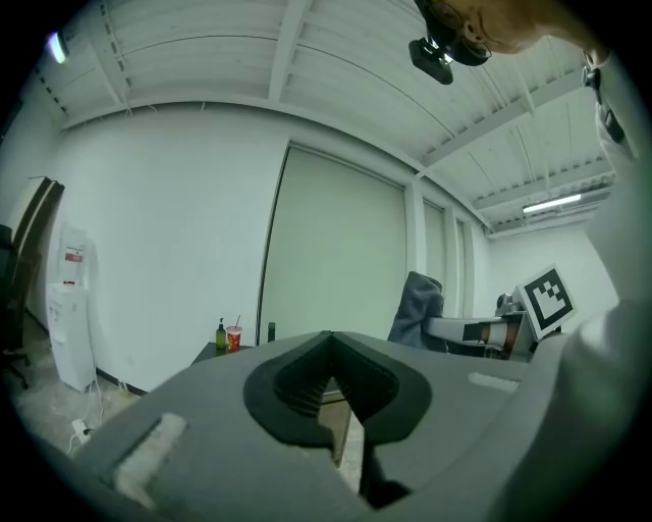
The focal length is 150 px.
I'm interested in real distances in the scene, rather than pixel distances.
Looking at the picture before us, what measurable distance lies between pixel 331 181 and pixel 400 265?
1.169m

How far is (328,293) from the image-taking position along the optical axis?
1.312 metres

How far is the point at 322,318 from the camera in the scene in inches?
50.01

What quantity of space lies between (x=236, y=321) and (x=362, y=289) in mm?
1083

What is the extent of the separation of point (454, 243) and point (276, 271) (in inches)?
96.04

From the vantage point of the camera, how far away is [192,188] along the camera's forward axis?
2.730 feet

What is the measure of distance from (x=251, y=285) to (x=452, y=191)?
9.040ft

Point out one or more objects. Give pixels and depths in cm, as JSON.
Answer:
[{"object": "cloth", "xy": [418, 307], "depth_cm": 18.4}]

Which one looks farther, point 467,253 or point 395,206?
point 467,253

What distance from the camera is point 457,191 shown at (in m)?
1.841

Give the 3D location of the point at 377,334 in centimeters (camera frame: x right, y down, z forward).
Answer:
(52.6, 80.1, 144.8)

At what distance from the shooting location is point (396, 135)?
1.306m

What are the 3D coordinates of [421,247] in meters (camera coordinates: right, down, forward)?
(1.072, -0.117, 1.579)

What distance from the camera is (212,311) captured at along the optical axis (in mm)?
832

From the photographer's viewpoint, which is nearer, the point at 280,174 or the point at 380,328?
the point at 280,174

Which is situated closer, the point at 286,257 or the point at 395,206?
the point at 286,257

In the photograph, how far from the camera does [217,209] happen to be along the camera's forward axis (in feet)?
2.959

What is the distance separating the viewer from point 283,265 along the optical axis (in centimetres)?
120.6
